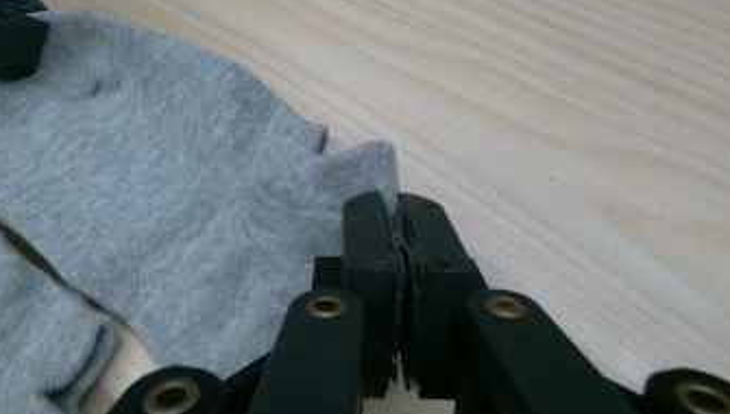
Q1. Check whether the distance from the camera to the point at <670, 92> is below 26 centimeters. Return a boolean.
A1. True

Q2. What's the depth of the point at <338, 295> in this frame? Reply in plain English.
A2. In camera coordinates, the point at <338, 295> has a depth of 7 centimeters.

Q3. The point at <155, 360> is how far from the camera? Reply in plain English.
A3. Looking through the camera, the point at <155, 360> is about 10 centimeters away.

Q4. Would you say the point at <62, 317> is behind the point at <615, 107>, depth-wise, from the camera's view? Return a boolean.
A4. False

Q5. What's the distance to the point at <397, 16> from the camera position? Reply in plain English.
A5. The point at <397, 16> sits 18 centimeters from the camera.

Q6. How far does the camera sit from the point at <539, 157>? Reply in plain English.
A6. The point at <539, 157> is at a depth of 15 centimeters.

Q7. What's the distance between the point at <397, 16> and the point at <338, 295>? Reply in plain English.
A7. Straight-line distance, the point at <397, 16> to the point at <338, 295>: 14 centimeters.

Q8. Measure the point at <615, 107> to the point at <670, 92>, straight line. Reply in plain English.
A8. The estimated distance from the point at <670, 92> to the point at <615, 107> is 2 centimeters.

